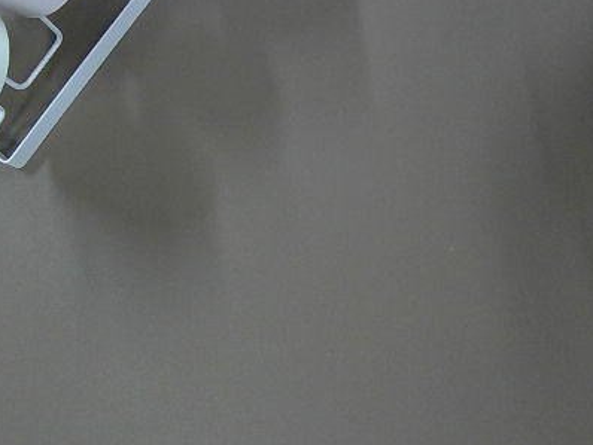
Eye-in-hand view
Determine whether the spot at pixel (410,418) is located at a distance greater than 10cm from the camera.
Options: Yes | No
Yes
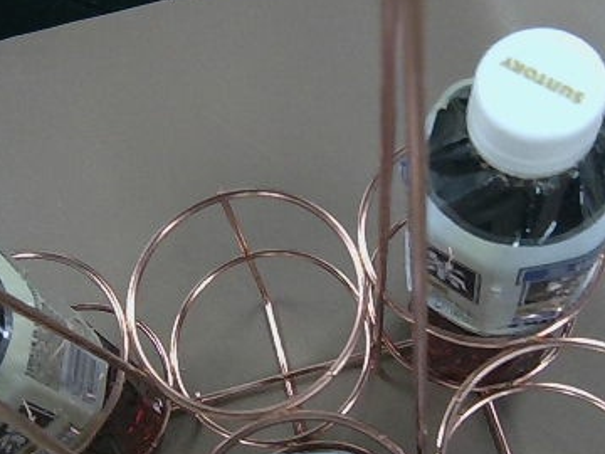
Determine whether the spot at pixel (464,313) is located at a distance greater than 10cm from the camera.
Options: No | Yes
Yes
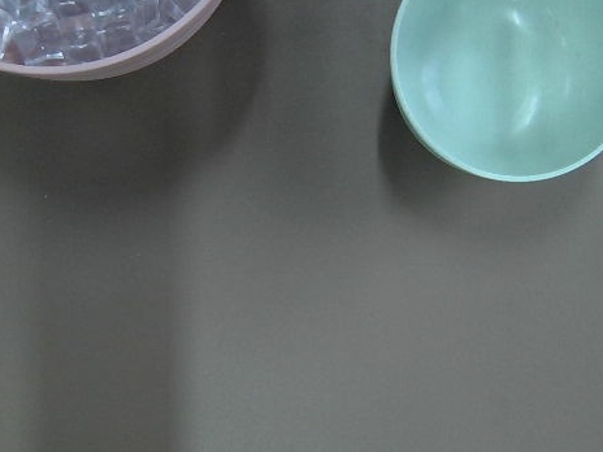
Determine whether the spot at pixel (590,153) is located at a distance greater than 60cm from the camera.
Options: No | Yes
No
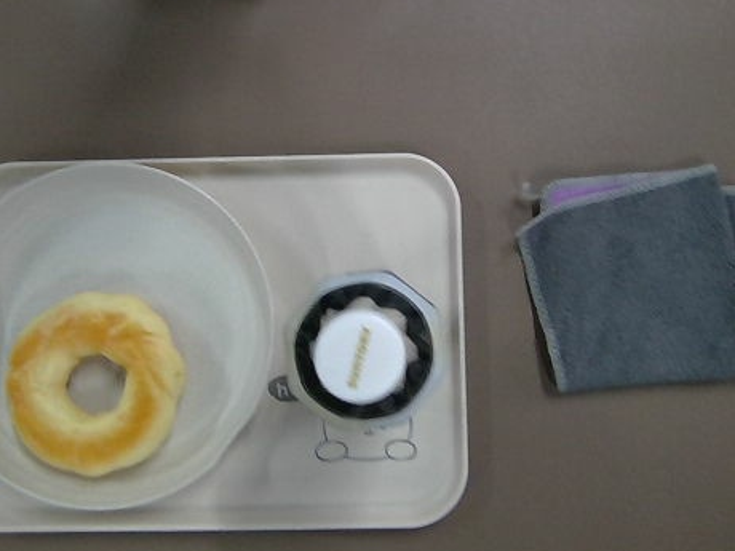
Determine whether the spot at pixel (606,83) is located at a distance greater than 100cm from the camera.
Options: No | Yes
No
